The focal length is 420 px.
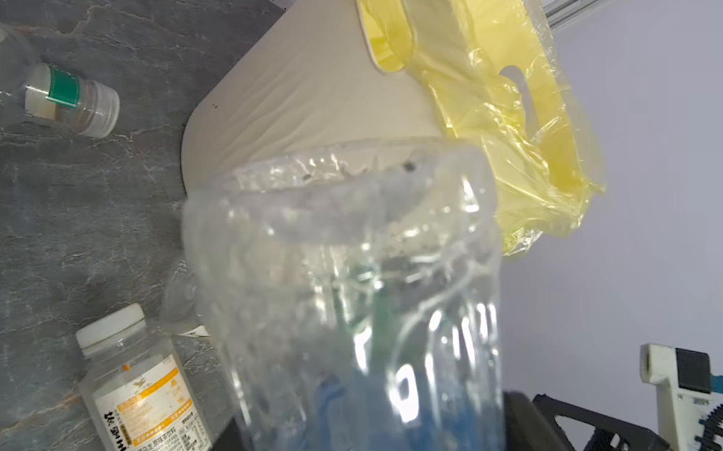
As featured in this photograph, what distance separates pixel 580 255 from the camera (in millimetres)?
698

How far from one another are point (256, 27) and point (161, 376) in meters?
0.422

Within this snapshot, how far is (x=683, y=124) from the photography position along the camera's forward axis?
0.616 metres

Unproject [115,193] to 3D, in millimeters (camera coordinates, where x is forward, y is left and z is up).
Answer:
(357, 204, 27)

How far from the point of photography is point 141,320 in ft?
1.007

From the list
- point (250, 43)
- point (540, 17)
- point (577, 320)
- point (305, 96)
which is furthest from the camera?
point (577, 320)

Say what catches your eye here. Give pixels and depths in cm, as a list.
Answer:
- bin (301, 74): 28.8 cm

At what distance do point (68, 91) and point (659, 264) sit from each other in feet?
2.490

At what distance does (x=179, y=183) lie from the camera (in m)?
0.403

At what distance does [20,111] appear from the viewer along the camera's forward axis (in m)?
0.287

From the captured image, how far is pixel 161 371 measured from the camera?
0.971ft

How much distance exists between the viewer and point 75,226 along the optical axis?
1.078 ft

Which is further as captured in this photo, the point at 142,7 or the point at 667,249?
the point at 667,249

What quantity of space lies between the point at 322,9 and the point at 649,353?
0.382 meters

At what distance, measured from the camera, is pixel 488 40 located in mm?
435

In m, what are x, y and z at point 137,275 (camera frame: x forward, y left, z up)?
(0.354, 0.182, -0.036)

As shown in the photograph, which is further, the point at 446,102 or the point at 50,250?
the point at 50,250

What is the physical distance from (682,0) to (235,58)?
680mm
